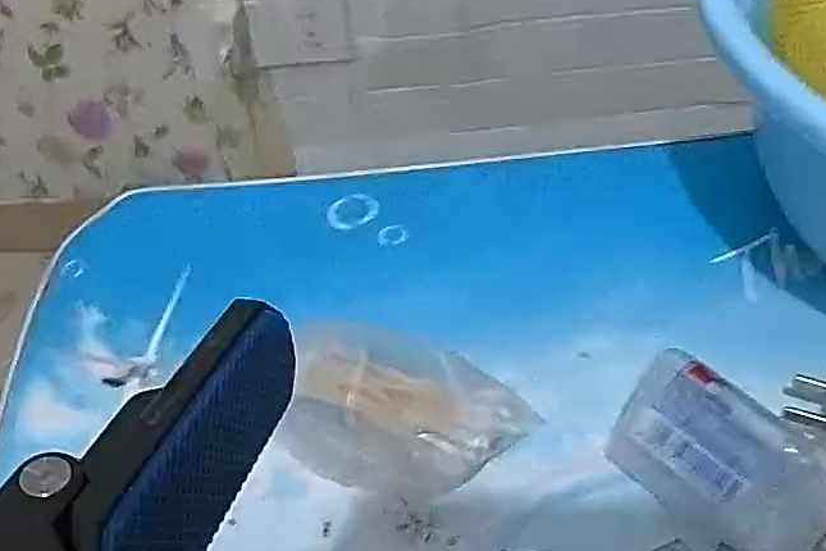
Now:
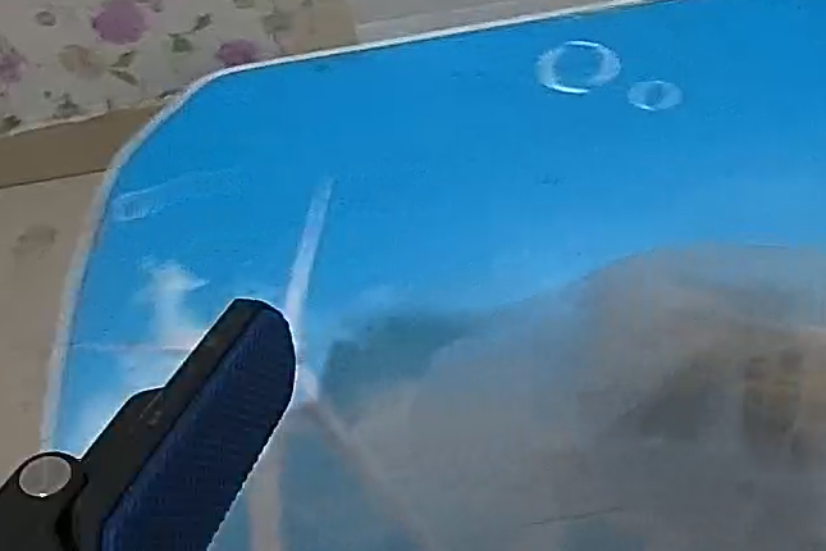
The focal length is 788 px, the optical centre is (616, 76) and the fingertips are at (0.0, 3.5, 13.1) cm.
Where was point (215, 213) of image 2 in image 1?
[124, 296]
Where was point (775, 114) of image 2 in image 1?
[466, 255]
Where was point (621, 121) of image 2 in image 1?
[368, 250]
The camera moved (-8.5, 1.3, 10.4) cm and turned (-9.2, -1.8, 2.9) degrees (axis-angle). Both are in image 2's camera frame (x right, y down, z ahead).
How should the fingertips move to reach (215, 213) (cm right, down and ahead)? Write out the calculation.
Match in image 1: (124, 296)
Lens distortion: too large to triangulate
Depth ≈ 17.6 cm
Right of the camera ≈ -10.0 cm
Down from the camera ≈ 3.4 cm
From the fingertips = (right, down, depth) − fingertips = (-10.0, 3.4, 17.6) − (0.0, 3.5, 13.1) = (-10.0, -0.1, 4.5) cm
Between the fingers? no
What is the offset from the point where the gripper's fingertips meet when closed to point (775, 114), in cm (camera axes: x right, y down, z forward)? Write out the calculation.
Match in image 1: (466, 255)
Lens distortion: small
Without the rotation = (466, 255) rotated by (9.2, 1.8, -2.9) degrees = (501, 131)
Parallax in x = 501 − 775 = -274 px
Pixels from centre = 501 − 616 = -115 px
Depth = (focal length × move right − pixels from centre × move ahead) / parallax = (788 × (-8.5) − (-115) × 10.4) / (-274) = (-6698 − (-1196)) / (-274) = -5502 / (-274) = 20.1 cm
Right of the camera = (x − centre x) × depth / focal length = (775 − 616) × 20.1 / 788 = 4.1 cm
Down from the camera = (y − centre y) × depth / focal length = (114 − 76) × 20.1 / 788 = 1.0 cm
From the fingertips = (right, down, depth) − fingertips = (4.1, 1.0, 20.1) − (0.0, 3.5, 13.1) = (4.1, -2.5, 7.0) cm
Between the fingers? no
